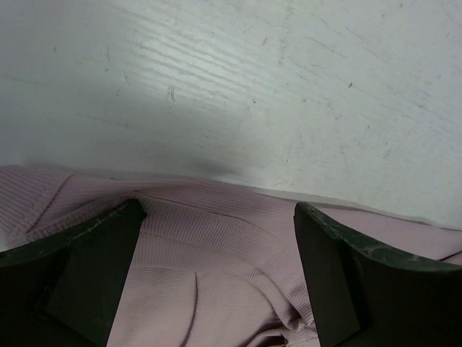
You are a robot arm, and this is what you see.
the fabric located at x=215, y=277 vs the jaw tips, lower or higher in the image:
Lower.
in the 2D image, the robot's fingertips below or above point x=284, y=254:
Above.
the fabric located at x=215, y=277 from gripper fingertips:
7 centimeters.
